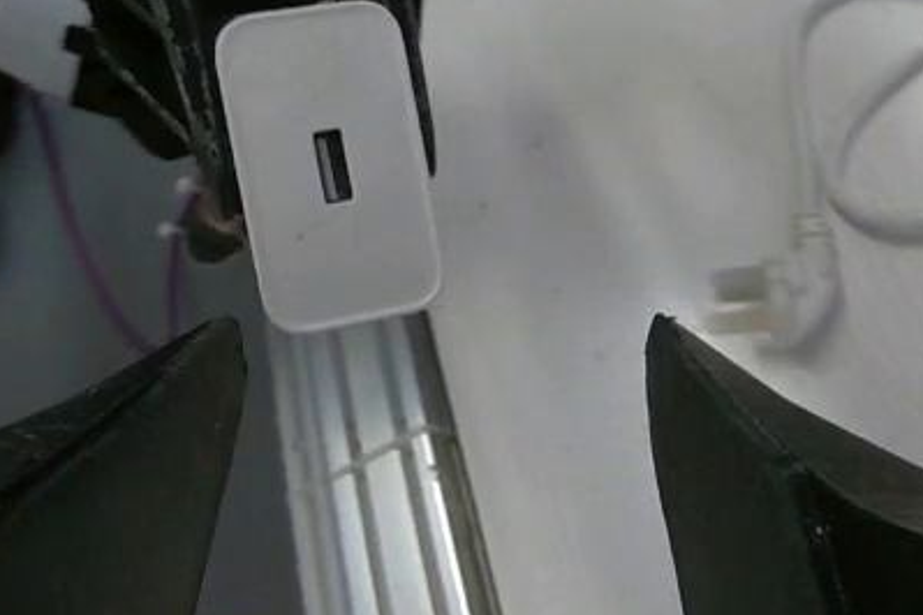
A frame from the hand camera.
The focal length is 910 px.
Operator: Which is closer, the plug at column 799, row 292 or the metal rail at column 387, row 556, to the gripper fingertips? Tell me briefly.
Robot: It's the plug that's closer.
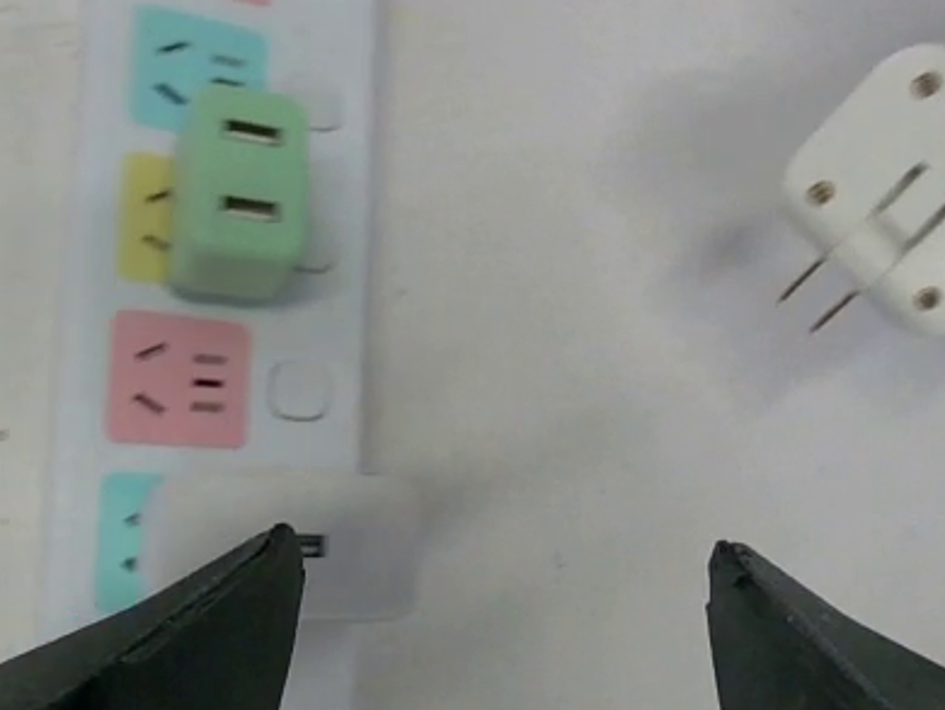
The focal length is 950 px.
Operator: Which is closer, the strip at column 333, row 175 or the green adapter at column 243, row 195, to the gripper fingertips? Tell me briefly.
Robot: It's the green adapter that's closer.
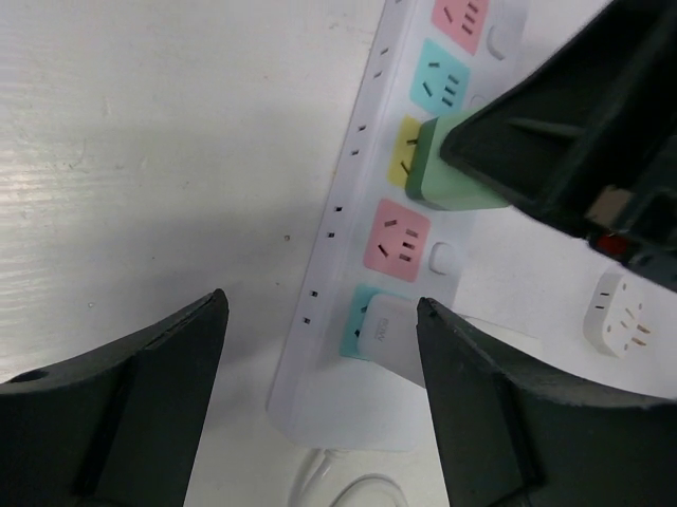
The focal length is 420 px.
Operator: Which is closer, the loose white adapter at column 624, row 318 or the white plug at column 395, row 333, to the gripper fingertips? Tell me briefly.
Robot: It's the white plug that's closer.
